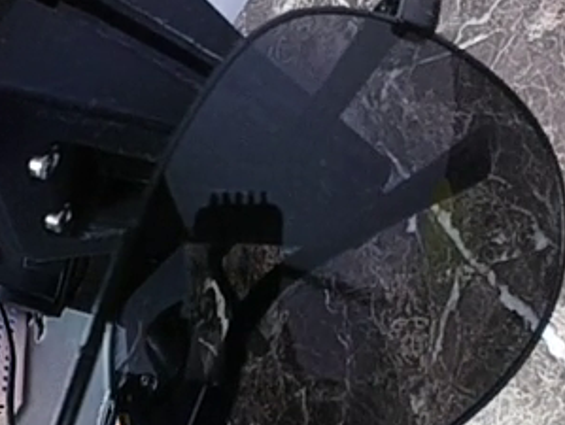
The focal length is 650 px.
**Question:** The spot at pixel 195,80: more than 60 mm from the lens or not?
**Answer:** yes

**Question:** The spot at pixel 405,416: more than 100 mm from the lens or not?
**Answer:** no

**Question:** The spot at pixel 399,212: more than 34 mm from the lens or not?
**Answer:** yes

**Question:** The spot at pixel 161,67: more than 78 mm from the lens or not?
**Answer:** yes

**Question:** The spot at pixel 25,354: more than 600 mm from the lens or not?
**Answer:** yes

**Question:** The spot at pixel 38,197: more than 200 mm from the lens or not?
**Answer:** no

